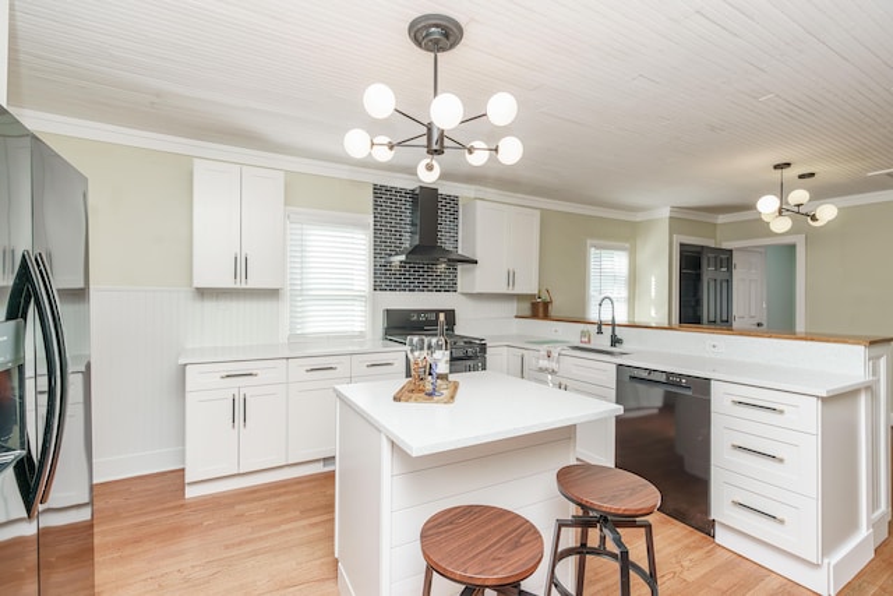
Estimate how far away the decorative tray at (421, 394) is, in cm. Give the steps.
Endpoints: (395, 392), (456, 394)
Actual size ~ 27.7 cm
Size in the image = sqrt((456 - 395)**2 + (394 - 392)**2) = 61 px
Focal length ~ 420 px
Distance = focal length * actual size / size in the image = 420 * 27.7 / 61 = 190.7 cm
